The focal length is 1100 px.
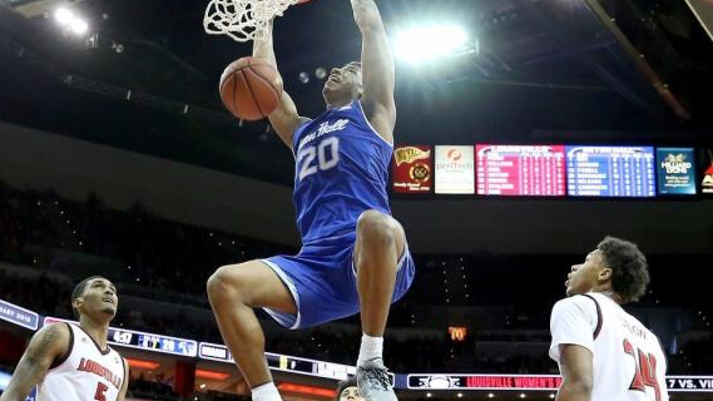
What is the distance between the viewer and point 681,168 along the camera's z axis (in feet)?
113

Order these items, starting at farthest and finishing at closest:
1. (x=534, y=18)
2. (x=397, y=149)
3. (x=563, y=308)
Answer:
(x=397, y=149)
(x=534, y=18)
(x=563, y=308)

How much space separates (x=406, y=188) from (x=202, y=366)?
1047 centimetres

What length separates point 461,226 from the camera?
4148 cm

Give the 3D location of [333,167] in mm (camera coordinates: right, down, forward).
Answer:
(-117, -171, 5775)

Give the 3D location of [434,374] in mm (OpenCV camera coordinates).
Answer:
(2579, 5759, 36337)

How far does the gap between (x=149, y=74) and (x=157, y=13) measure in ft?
23.4

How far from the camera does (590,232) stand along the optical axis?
134 ft

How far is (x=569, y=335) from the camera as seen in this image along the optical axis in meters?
4.76

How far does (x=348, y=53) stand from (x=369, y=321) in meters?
25.5

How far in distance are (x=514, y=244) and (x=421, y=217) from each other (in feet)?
11.9

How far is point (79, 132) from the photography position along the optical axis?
38.6 m

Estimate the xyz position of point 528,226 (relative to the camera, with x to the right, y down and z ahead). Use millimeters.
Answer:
(6428, 972, 41340)

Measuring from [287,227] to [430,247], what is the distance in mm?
5352

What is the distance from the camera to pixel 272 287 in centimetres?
536

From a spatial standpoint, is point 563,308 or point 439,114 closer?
point 563,308

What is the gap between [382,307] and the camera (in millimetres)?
5425

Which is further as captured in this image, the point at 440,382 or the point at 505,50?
the point at 440,382

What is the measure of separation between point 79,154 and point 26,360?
1320 inches

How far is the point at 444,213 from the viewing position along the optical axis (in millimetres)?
41513

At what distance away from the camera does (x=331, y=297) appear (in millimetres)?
5601

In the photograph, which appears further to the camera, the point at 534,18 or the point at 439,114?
the point at 439,114

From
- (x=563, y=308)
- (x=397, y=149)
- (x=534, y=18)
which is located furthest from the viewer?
(x=397, y=149)
